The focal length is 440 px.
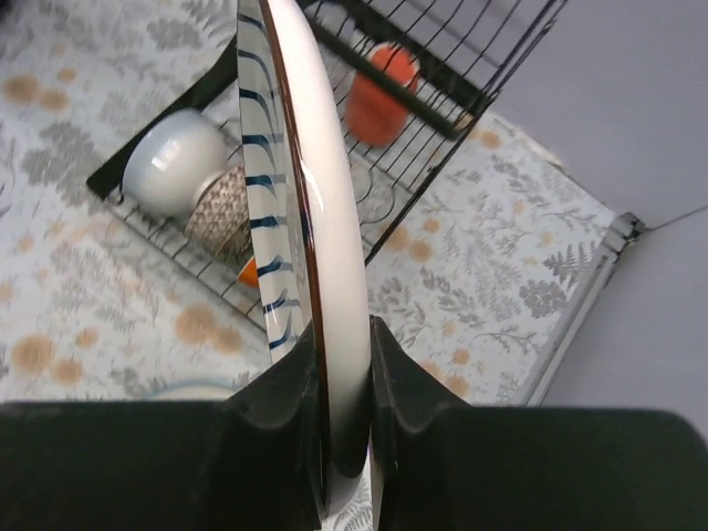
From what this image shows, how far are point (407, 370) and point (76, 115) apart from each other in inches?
23.81

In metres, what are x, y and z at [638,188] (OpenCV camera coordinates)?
(0.392, -0.113, 0.592)

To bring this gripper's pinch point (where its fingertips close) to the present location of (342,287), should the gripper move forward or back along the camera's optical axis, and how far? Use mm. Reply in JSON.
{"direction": "back", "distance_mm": 55}

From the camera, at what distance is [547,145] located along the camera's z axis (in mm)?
630

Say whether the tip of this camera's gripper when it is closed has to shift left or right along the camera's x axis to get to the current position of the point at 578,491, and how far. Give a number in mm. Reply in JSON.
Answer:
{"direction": "right", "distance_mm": 17}

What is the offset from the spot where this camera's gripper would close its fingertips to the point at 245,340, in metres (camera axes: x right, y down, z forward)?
(-0.127, 0.063, 0.360)

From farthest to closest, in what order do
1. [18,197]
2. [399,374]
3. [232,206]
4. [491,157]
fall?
[491,157], [18,197], [232,206], [399,374]

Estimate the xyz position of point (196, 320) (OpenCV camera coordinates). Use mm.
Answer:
(-184, 58, 505)

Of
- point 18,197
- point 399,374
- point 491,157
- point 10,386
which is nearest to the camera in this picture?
point 399,374

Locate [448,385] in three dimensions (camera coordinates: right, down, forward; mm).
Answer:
(116, 142, 535)

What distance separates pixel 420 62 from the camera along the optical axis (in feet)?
1.874

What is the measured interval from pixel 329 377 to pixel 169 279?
46.5 centimetres

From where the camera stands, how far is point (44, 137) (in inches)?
20.55

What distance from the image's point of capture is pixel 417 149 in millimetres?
586

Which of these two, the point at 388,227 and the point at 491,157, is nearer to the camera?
the point at 388,227

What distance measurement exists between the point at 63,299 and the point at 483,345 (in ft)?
1.650

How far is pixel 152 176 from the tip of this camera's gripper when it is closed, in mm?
347

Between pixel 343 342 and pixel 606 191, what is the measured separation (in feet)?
2.175

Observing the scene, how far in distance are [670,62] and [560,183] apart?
0.203 metres

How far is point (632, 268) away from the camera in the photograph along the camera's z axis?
604 millimetres

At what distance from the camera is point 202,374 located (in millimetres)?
493

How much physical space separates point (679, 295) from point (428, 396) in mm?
540

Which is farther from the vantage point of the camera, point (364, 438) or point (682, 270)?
point (682, 270)

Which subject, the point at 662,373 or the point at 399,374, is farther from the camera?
the point at 662,373

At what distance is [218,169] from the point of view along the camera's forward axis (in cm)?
45.4

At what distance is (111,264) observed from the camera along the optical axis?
50.3 cm

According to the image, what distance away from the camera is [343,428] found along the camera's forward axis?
9.7 cm
